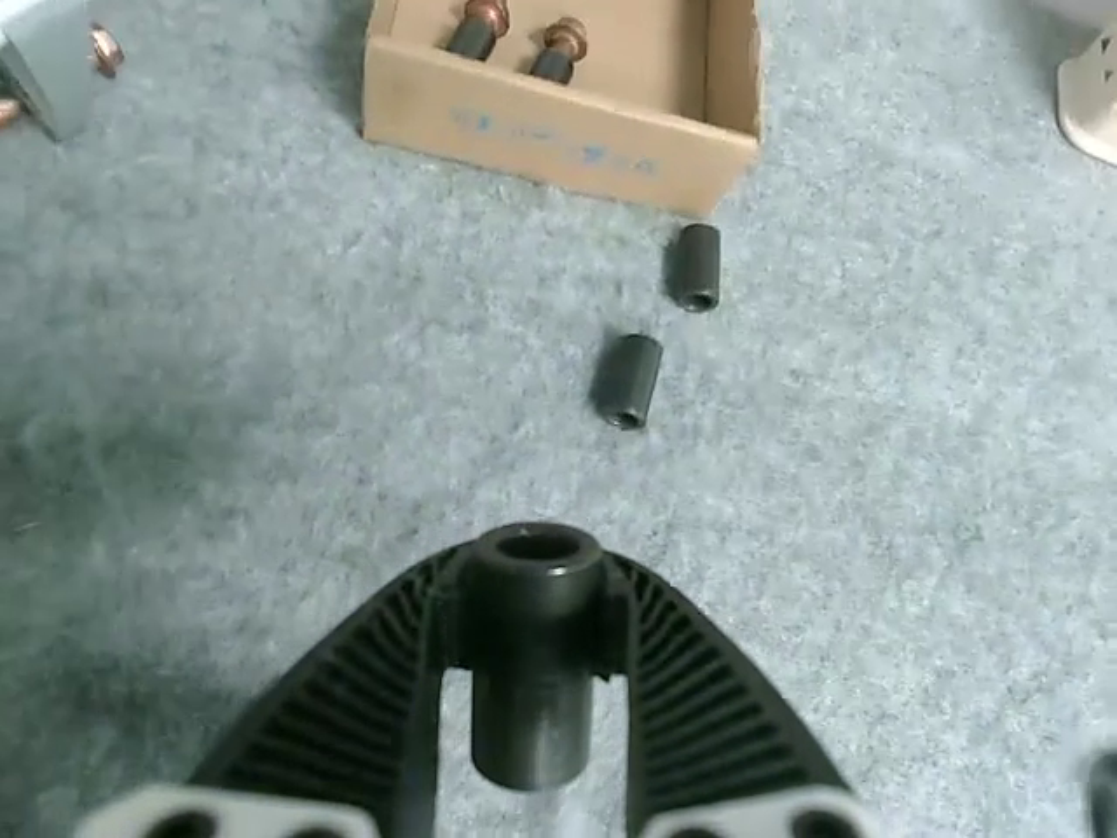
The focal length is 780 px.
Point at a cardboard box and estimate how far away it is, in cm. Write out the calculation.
Pixel: (559, 149)
Edges: (362, 109), (761, 109)
Size in pixels = 761 - 362 = 399 px
Real size: about 15.7 cm
Distance = focal length * real size / size in pixels = 780 * 15.7 / 399 = 30.7 cm
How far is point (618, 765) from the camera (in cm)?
25.8
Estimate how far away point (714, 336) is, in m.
0.330
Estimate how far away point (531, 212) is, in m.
0.328
